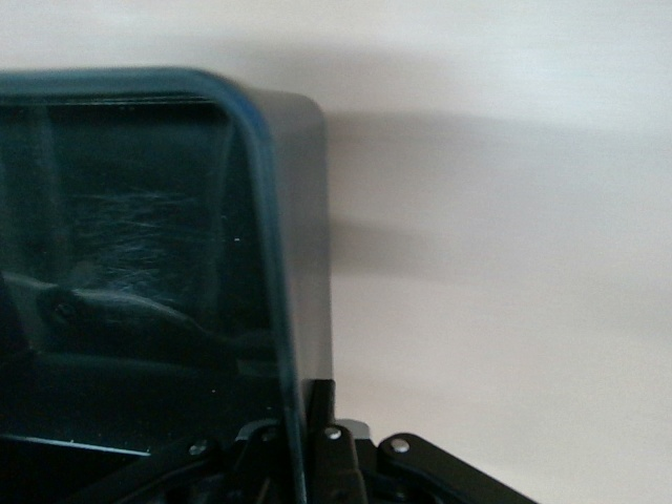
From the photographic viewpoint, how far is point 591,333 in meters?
0.26

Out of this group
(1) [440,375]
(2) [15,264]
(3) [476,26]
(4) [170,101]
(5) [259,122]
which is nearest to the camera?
(5) [259,122]

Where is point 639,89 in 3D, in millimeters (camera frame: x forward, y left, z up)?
(203, -152, 83)

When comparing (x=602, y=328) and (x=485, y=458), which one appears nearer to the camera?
(x=602, y=328)

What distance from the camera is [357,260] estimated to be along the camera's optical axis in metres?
0.27

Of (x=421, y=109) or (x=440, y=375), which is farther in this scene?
(x=440, y=375)

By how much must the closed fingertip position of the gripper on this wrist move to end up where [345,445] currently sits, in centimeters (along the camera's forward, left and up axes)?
(-5.3, -1.3, 0.7)

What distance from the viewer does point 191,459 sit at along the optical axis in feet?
0.34

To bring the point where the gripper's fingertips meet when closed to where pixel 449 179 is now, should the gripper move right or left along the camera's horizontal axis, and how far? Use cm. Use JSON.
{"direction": "right", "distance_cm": 7.6}

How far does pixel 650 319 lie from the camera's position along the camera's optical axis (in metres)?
0.25

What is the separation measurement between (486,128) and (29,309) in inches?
11.58

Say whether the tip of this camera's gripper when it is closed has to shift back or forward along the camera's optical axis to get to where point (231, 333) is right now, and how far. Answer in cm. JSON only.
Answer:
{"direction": "forward", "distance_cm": 8.5}

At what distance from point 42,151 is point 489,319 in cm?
27.6

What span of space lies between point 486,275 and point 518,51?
0.421ft

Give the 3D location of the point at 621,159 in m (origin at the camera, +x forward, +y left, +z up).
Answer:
(0.217, -0.152, 0.051)

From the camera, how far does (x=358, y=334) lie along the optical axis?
0.969 ft

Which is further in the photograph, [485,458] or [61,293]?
[485,458]

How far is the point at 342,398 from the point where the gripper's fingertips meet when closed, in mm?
168

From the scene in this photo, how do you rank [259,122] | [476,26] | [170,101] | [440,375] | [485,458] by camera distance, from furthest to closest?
[485,458] > [440,375] > [476,26] > [170,101] > [259,122]

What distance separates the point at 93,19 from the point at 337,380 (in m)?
0.29

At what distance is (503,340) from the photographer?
27.4 cm

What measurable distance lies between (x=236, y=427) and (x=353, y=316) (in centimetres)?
10.9

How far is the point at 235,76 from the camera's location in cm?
24.0

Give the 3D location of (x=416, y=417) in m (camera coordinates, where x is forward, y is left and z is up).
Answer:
(0.315, -0.060, -0.128)

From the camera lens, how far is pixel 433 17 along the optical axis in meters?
0.21

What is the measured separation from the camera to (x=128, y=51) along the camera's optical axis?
0.810 feet

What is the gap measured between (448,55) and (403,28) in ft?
0.09
